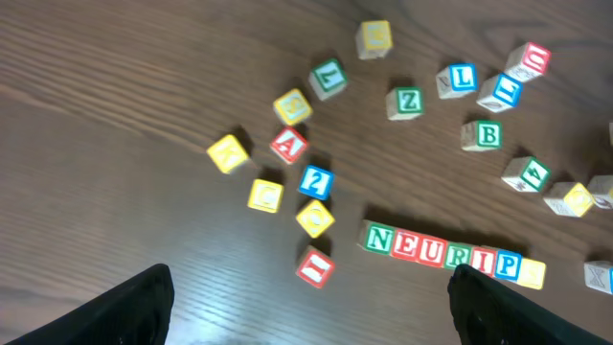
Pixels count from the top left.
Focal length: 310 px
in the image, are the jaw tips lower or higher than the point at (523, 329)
higher
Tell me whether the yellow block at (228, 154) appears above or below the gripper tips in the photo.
above
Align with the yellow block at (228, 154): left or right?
left
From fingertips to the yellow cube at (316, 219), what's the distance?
0.231 metres
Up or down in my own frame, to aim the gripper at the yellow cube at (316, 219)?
down
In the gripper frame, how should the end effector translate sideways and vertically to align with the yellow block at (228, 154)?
0.082 metres to the left, 0.052 metres down
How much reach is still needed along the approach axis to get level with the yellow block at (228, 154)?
0.224 metres
